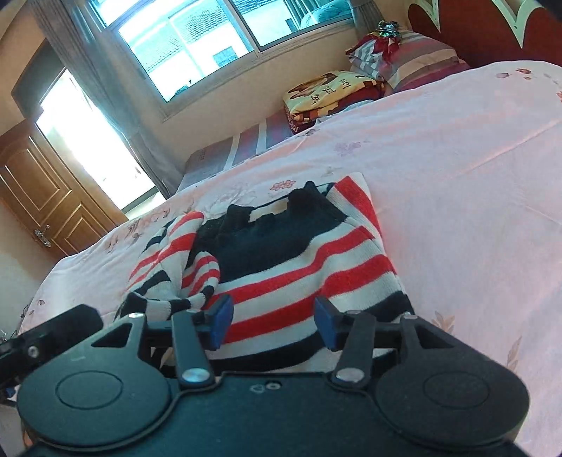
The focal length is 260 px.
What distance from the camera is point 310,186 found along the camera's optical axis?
300 mm

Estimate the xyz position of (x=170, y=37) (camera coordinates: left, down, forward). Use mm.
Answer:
(827, -1582, 1483)

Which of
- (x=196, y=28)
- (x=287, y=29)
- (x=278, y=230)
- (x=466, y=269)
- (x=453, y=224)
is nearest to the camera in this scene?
(x=466, y=269)

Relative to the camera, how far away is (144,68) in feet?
5.050

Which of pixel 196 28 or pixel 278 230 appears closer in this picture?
pixel 278 230

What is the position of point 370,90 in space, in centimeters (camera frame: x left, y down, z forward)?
(-45.5, -71.5, 105.6)

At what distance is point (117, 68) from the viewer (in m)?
1.397

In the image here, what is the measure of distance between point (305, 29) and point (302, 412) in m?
2.076

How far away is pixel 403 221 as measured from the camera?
23.2 centimetres

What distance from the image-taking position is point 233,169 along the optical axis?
493 mm

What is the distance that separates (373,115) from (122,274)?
55.9cm

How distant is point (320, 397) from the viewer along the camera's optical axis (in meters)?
0.050

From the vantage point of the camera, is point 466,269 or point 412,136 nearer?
point 466,269

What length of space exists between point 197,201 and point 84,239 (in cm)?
218.8

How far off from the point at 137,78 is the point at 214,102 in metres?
0.676

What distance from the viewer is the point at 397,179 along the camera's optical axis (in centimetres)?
27.6

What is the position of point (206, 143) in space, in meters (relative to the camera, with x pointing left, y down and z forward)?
(0.540, -0.734, 1.881)

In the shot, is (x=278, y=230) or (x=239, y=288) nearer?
(x=239, y=288)

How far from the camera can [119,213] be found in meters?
2.475

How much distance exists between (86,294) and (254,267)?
19.20 inches

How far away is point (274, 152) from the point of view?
1.516ft

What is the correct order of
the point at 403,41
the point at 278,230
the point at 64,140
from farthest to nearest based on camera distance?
the point at 64,140 > the point at 403,41 > the point at 278,230

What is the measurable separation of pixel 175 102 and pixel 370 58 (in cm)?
141.9
